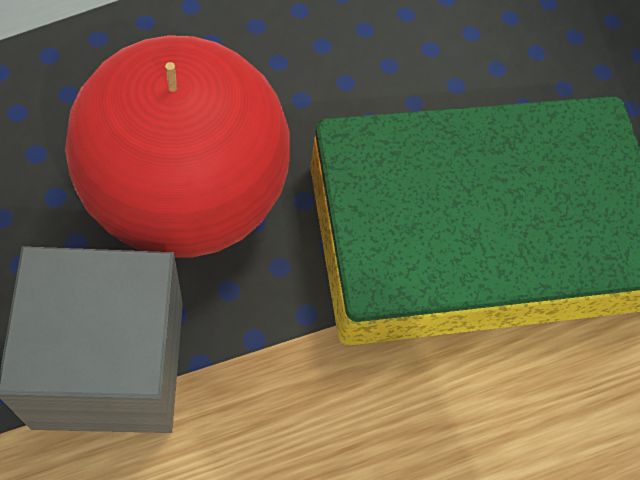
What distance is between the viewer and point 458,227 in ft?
0.875

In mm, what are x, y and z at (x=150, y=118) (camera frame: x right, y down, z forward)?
(-47, -34, 236)

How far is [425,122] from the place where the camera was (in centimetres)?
28.3

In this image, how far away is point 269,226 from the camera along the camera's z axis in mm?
295

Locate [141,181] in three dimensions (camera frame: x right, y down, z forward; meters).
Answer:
(-0.050, -0.016, 0.237)

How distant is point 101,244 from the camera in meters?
0.287

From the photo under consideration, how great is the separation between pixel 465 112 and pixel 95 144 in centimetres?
12.3

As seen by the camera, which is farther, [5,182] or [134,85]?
[5,182]

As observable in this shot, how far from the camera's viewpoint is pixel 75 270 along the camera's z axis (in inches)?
9.28

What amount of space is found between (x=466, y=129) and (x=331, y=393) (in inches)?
3.87

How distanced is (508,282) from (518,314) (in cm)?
1.8

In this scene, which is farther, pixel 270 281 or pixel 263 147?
pixel 270 281

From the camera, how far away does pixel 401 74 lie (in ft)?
1.075

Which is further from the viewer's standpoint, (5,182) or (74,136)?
(5,182)

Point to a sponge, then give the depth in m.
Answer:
[478,217], 0.269 m

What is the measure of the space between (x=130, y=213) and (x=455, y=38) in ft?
0.531

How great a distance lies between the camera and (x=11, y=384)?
22.0 cm

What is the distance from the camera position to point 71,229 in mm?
288
